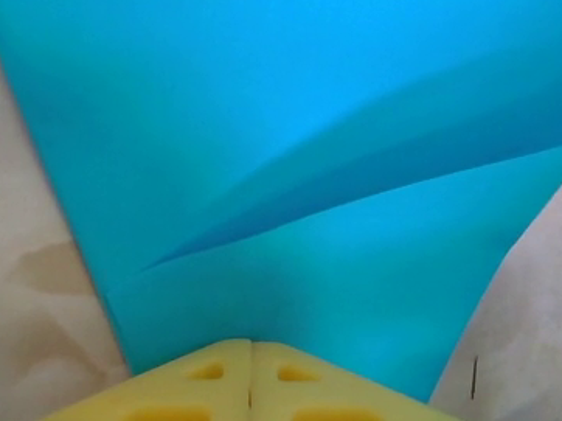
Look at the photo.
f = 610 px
sideways offset of the blue paper located at 303,13 from fingertips - 0.3 in right
